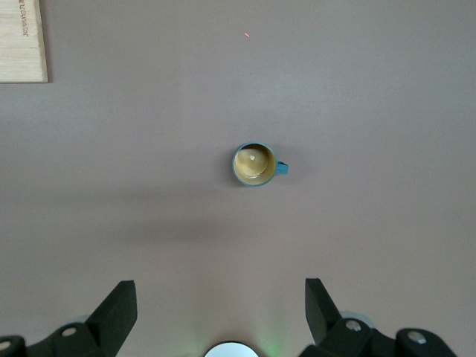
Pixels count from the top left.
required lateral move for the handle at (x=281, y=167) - Right
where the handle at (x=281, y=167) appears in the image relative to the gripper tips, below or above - Above
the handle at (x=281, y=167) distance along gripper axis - 420 millimeters
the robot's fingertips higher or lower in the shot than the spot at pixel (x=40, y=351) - Higher
